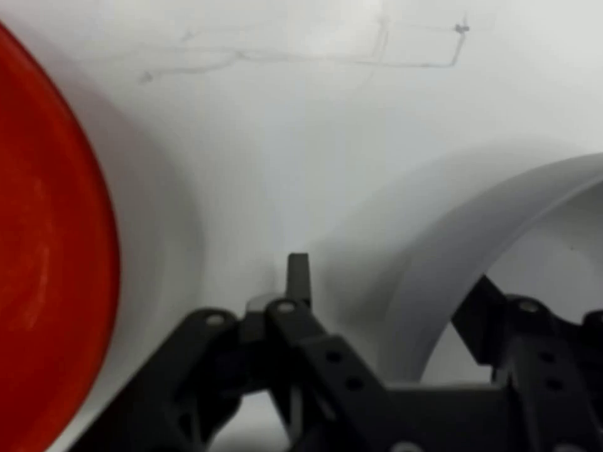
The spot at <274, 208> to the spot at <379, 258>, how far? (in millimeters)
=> That's roughly 51 mm.
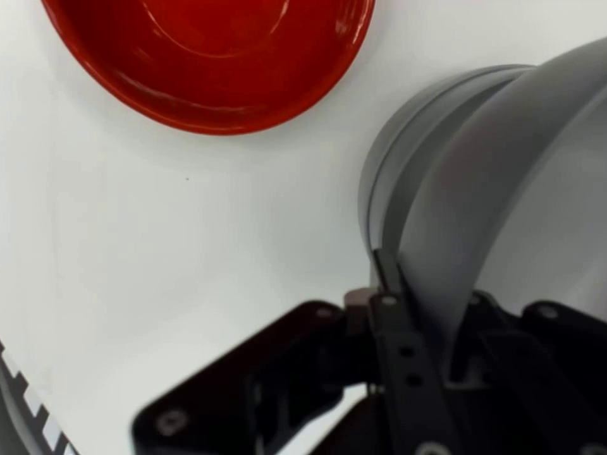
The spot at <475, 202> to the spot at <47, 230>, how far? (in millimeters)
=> That's roughly 290 mm.
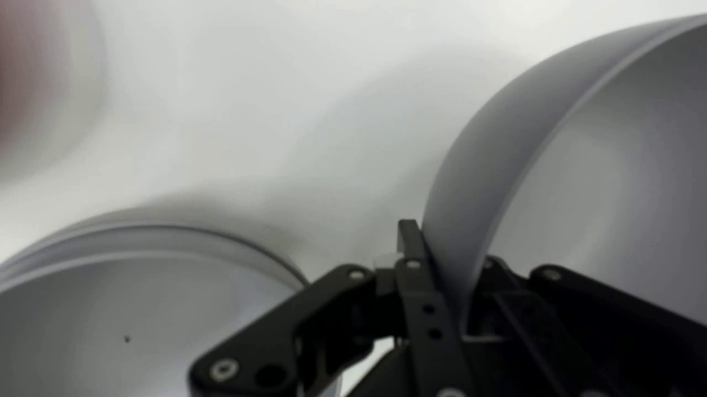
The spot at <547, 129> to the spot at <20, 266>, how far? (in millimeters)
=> That's roughly 173 mm.
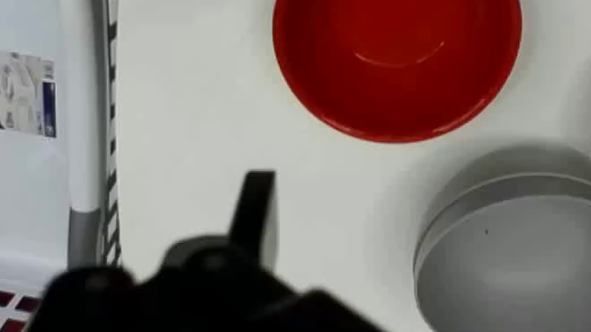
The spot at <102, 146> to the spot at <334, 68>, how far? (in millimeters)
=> That's roughly 218 mm.
